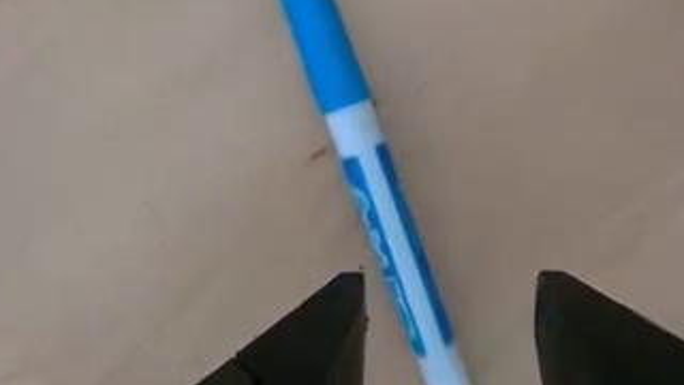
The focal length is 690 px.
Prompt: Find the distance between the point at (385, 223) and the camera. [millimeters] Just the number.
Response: 159

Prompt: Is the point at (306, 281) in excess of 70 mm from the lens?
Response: Yes

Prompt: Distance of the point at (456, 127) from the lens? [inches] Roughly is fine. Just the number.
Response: 6

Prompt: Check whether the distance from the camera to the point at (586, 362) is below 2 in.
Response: No

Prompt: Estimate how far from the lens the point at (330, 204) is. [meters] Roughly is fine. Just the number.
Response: 0.17

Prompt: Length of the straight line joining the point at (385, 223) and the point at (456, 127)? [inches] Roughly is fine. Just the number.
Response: 1

